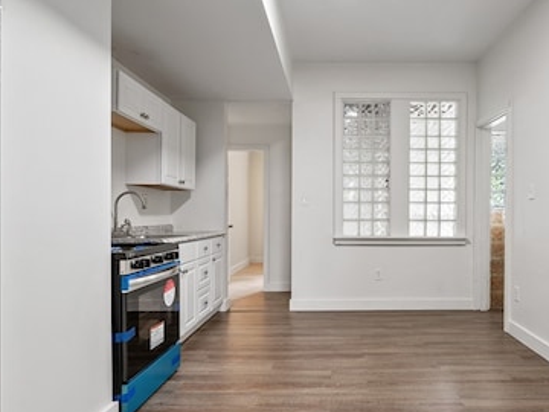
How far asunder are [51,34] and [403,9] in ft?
8.09

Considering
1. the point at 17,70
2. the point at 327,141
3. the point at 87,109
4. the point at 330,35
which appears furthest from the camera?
the point at 327,141

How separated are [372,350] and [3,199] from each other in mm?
2452

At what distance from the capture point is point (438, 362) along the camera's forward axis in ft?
8.80

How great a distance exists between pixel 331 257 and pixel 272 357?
5.42 feet

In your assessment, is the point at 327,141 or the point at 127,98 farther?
the point at 327,141

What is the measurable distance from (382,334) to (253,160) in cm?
642

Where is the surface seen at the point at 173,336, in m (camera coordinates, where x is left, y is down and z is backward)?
(0.60, 0.82, -2.74)

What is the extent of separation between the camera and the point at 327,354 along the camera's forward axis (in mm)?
2964

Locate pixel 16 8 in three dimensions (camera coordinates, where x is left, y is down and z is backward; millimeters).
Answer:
(823, -644, -1570)

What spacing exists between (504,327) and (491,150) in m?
1.82

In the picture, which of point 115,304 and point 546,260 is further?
point 546,260

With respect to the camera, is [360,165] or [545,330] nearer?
[545,330]

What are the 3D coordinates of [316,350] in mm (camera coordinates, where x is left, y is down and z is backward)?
(-330, 1072, -3078)

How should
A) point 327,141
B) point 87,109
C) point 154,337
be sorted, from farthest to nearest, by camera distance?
point 327,141 > point 154,337 > point 87,109

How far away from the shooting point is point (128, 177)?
3864 mm

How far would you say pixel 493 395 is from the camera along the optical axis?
214 cm

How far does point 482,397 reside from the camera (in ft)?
7.00

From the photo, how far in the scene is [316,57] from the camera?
4.31m

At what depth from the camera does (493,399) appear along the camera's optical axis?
211 cm

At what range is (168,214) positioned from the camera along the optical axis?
465cm

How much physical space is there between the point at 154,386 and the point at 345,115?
317cm

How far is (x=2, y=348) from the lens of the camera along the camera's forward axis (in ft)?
4.82
